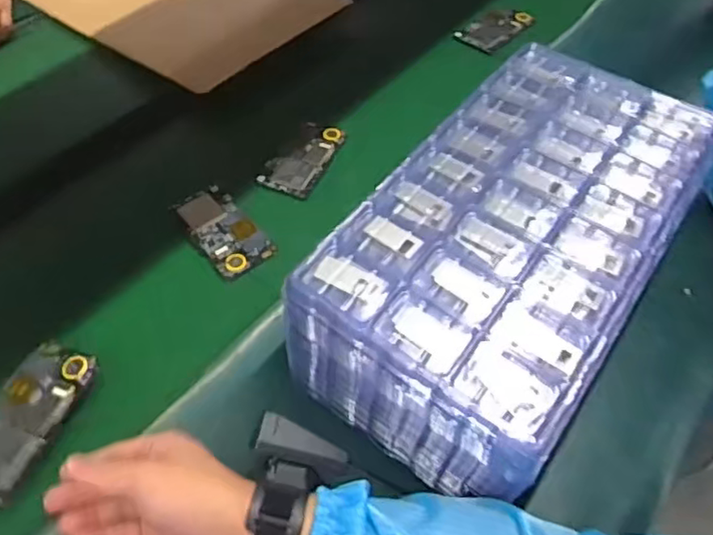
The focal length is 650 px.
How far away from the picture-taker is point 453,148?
1.862ft

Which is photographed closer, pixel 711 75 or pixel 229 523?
pixel 229 523

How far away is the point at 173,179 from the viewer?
0.89 meters

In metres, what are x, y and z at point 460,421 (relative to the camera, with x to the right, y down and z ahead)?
(0.066, 0.097, 0.426)

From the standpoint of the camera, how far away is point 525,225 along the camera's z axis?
0.51 meters

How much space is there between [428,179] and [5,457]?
39.9cm

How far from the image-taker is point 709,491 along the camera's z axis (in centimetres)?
134.1

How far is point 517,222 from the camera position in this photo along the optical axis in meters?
0.51

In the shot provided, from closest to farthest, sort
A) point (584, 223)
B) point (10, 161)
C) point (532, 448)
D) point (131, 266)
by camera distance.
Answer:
point (532, 448) → point (584, 223) → point (131, 266) → point (10, 161)

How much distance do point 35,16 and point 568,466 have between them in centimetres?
92.2

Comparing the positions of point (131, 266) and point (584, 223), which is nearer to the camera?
point (584, 223)

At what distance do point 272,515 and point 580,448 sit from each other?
11.96 inches

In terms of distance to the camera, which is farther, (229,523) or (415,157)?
(415,157)

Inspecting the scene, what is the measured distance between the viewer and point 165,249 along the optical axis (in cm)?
67.5

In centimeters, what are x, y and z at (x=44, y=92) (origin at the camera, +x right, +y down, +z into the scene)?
(-41.0, -23.0, 82.2)

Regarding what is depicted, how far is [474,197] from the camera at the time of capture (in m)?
0.53

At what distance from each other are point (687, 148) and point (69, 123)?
731mm

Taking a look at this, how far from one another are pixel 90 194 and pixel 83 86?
0.807 ft

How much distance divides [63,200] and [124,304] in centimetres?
12.8

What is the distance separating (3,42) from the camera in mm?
888

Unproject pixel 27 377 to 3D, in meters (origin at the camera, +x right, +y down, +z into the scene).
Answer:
(-0.274, 0.091, 0.537)

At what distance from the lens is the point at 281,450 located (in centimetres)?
46.1

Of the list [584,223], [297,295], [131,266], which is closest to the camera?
[297,295]
